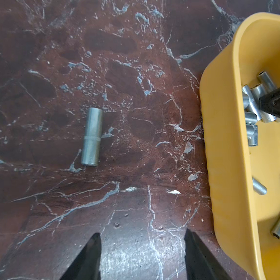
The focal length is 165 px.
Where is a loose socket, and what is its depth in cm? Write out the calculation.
Pixel: (92, 136)
Opposite edges: (89, 165), (96, 108)
Apparent span = sqrt((96 - 89)**2 + (165 - 108)**2) = 57 px
True span ~ 4.8 cm
Distance from the camera = focal length * true span / apparent span = 165 * 4.8 / 57 = 13.9 cm
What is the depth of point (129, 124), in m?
0.171
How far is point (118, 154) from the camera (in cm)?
16.5
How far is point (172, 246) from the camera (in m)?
0.176
